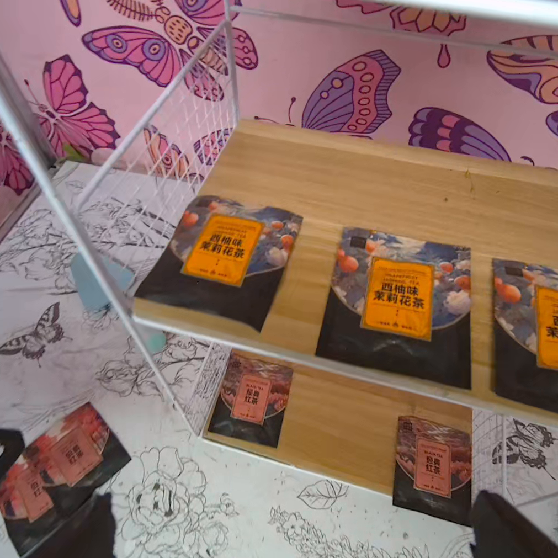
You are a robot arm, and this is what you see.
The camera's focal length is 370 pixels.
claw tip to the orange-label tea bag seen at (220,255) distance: 0.17 meters
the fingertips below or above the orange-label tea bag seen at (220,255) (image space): below
